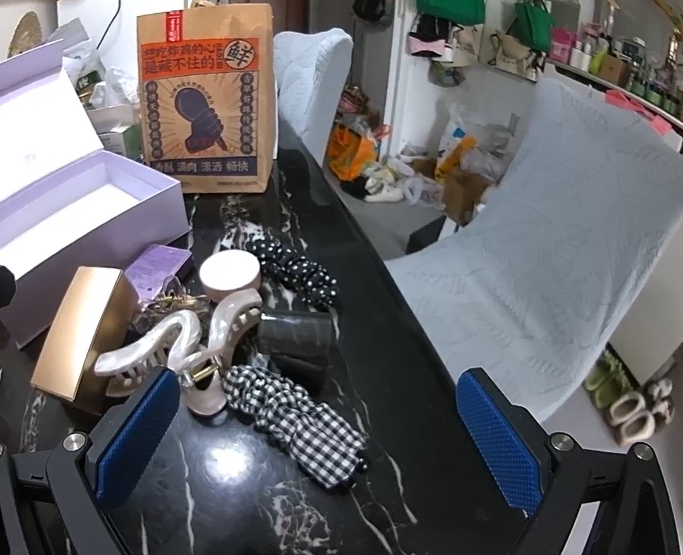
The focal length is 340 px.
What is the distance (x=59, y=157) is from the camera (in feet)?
1.06

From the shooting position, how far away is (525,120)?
168.0 centimetres

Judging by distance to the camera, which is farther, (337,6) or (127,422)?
(337,6)

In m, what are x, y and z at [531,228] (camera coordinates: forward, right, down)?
(0.630, 0.405, -0.101)

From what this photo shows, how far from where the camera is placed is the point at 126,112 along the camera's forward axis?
1.316 feet

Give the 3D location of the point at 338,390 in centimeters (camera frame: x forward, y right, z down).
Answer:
(21.5, -0.1, 7.5)

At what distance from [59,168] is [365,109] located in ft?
7.35

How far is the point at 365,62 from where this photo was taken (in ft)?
7.02

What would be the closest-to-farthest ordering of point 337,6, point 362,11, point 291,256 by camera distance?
1. point 291,256
2. point 362,11
3. point 337,6

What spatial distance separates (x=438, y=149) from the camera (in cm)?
213.6

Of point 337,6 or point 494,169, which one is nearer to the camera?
point 494,169

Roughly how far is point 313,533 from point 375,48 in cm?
248.9

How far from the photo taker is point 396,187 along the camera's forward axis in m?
1.93

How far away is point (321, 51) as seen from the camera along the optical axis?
0.52 metres

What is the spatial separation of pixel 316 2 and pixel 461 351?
3.84 meters

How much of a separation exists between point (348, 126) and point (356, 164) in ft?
0.84

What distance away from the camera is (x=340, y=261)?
1.033 ft

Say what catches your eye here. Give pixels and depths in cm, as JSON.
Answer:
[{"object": "gold tin", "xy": [77, 334], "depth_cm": 16.7}, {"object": "checked scrunchie", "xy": [298, 416], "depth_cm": 17.0}, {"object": "pink round jar", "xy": [230, 270], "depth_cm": 26.1}, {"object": "dark cup", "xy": [296, 332], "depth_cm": 19.4}, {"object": "open lilac box", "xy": [69, 218], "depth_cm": 33.0}, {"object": "polka-dot scrunchie", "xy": [293, 268], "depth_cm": 27.2}]
